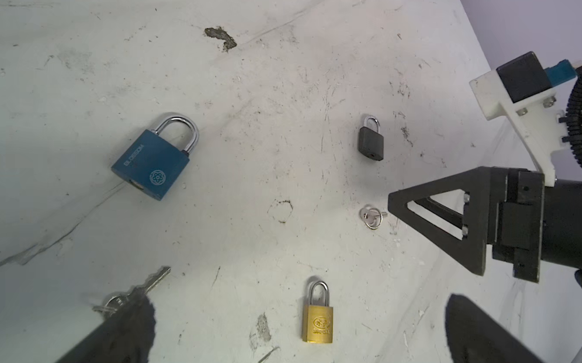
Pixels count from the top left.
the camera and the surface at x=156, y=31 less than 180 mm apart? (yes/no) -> no
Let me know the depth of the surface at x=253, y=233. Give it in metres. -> Approximately 0.247 m.
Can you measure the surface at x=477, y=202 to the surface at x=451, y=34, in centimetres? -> The distance is about 48.3 cm.
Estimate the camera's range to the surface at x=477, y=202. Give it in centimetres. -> Somewhere near 19.2 cm.
